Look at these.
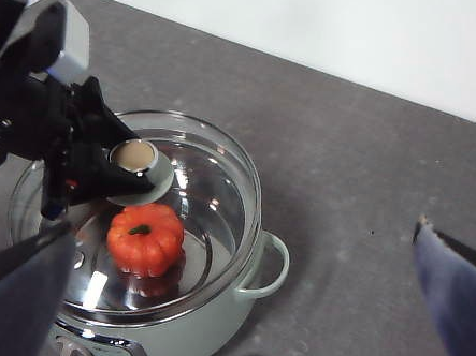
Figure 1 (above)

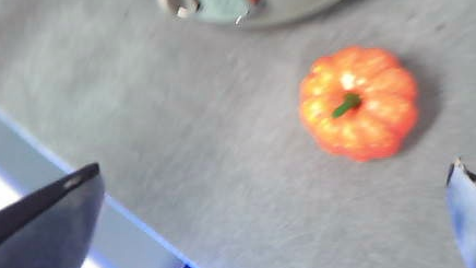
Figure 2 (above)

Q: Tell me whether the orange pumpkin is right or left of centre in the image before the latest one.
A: Left
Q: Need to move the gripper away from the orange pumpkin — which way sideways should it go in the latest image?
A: Left
